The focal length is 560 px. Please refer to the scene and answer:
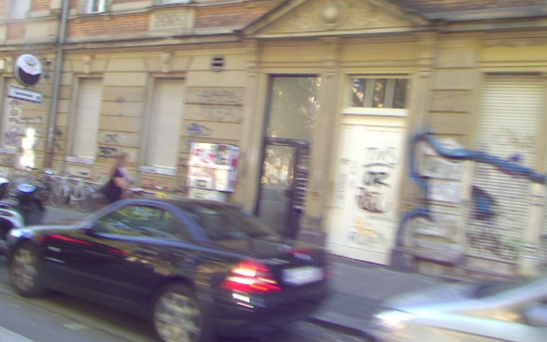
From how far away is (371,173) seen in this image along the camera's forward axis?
1124 cm

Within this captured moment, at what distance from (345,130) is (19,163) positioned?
1096cm

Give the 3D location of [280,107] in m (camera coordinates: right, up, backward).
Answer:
(0.15, 1.44, -13.22)

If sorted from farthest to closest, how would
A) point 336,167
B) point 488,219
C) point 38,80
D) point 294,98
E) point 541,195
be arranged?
point 38,80, point 294,98, point 336,167, point 488,219, point 541,195

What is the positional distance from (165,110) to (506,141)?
843cm

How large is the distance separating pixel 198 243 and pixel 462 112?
22.0ft

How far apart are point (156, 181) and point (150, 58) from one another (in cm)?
312

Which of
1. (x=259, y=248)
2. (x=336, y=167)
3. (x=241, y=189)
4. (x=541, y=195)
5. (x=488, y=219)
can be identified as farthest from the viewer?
(x=241, y=189)

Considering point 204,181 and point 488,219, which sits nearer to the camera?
point 488,219

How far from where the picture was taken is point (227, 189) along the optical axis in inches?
491

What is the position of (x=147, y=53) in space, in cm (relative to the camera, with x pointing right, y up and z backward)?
(-331, 295, -1464)

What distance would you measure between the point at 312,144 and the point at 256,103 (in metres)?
1.74

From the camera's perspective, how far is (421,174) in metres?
10.3

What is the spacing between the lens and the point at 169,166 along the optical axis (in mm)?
14307

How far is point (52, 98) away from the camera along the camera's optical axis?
54.6ft

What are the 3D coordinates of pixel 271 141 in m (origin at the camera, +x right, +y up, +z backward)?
(-0.04, 0.63, -12.54)

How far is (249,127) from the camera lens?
12.6 metres

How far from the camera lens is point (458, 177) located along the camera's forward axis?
995 cm

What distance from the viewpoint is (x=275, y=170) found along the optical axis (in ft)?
41.0

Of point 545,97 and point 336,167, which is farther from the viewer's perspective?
point 336,167

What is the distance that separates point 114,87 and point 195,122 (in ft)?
10.5

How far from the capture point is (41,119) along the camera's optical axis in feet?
55.0
